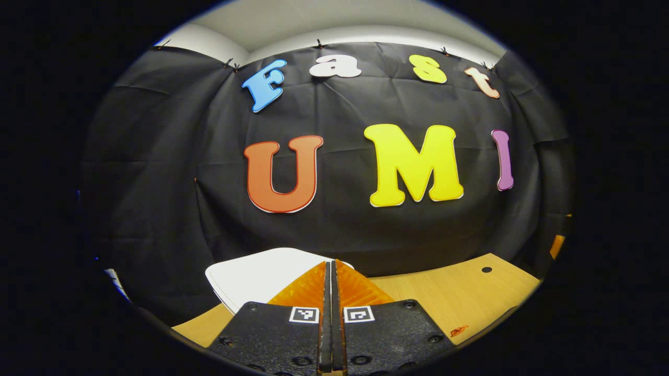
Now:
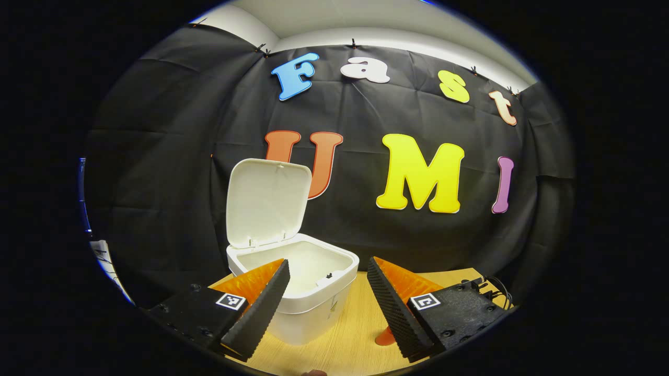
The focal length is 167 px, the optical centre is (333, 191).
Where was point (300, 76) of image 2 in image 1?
[270, 84]
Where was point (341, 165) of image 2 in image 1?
[325, 168]
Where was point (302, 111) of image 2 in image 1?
[278, 119]
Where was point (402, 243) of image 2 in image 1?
[409, 240]
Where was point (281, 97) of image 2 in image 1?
[254, 109]
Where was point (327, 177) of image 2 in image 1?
[313, 183]
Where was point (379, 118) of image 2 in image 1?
[357, 112]
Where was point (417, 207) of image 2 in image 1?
[416, 199]
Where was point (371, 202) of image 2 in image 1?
[366, 202]
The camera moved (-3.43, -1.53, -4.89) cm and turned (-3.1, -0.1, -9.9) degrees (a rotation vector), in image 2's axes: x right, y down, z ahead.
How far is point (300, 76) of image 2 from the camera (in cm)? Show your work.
Match in image 1: (270, 84)
Lens distortion: too large to triangulate
Estimated depth ≈ 61.8 cm
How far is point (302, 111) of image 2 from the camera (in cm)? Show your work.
Match in image 1: (278, 119)
Lens distortion: too large to triangulate
Estimated depth ≈ 62.3 cm
